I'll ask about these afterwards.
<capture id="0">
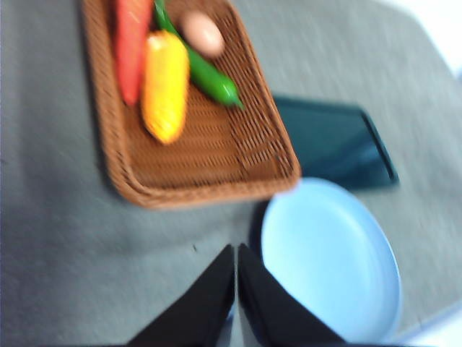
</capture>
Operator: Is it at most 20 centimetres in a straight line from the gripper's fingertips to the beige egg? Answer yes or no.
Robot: no
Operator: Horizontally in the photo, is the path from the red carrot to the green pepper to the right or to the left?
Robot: right
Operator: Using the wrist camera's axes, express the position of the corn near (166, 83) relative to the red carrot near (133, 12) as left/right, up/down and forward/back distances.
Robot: right 3.9 centimetres / down 8.1 centimetres / back 2.1 centimetres
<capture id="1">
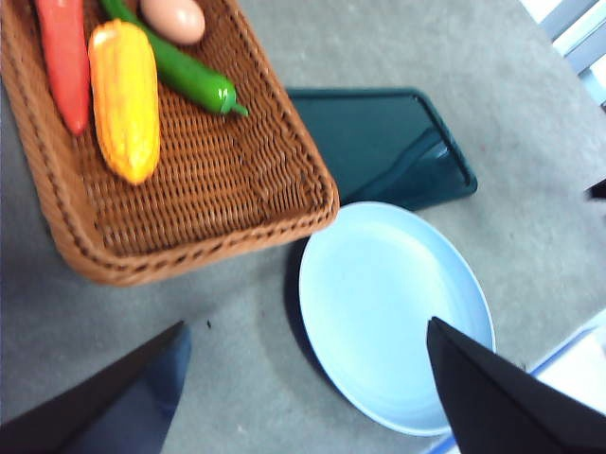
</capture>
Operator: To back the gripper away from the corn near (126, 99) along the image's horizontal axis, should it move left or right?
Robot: right
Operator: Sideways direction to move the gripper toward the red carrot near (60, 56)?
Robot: left
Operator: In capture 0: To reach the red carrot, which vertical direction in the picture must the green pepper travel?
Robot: up
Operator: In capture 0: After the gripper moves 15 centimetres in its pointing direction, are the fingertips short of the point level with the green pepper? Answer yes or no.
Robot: yes
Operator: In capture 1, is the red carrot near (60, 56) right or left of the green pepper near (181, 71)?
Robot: left
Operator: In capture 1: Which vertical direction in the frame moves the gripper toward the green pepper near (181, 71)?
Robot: up
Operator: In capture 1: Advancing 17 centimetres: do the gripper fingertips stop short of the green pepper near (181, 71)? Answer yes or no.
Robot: yes
